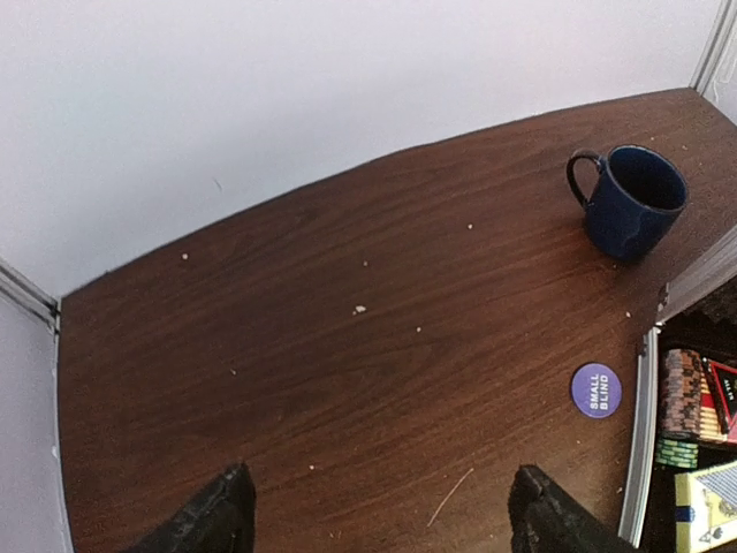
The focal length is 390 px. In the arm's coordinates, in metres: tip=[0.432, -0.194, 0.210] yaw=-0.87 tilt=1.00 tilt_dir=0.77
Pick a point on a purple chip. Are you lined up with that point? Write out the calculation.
Purple chip: pixel (594, 386)
Spot straight below the gripper: (406, 502)
Gap right in the picture ≈ 0.159 m
Gap up in the picture ≈ 0.079 m
Picture right, in the arm's axes = (cos(yaw), sin(yaw)) = (cos(-0.87), sin(-0.87)) = (0.645, -0.764)
Picture up, in the arm's axes = (-sin(yaw), cos(yaw)) = (0.764, 0.645)
Move = gap right × picture right + gap up × picture up = 0.159 × (0.645, -0.764) + 0.079 × (0.764, 0.645) = (0.163, -0.071) m
Goal = tip + move = (0.432, -0.194) + (0.163, -0.071) = (0.595, -0.265) m
Length of the move = √(0.163² + (-0.071)²) = 0.178 m
Lined up (within 0.02 m)? 0.178 ≥ 0.02, so no
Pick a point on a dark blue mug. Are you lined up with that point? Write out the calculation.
Dark blue mug: pixel (636, 202)
Spot straight below the gripper: (406, 502)
Gap right in the picture ≈ 0.203 m
Gap up in the picture ≈ 0.204 m
Picture right, in the arm's axes = (cos(yaw), sin(yaw)) = (cos(-0.87), sin(-0.87)) = (0.645, -0.764)
Picture up, in the arm's axes = (-sin(yaw), cos(yaw)) = (0.764, 0.645)
Move = gap right × picture right + gap up × picture up = 0.203 × (0.645, -0.764) + 0.204 × (0.764, 0.645) = (0.287, -0.024) m
Goal = tip + move = (0.432, -0.194) + (0.287, -0.024) = (0.719, -0.218) m
Length of the move = √(0.287² + (-0.024)²) = 0.288 m
Lined up (within 0.02 m)? 0.288 ≥ 0.02, so no
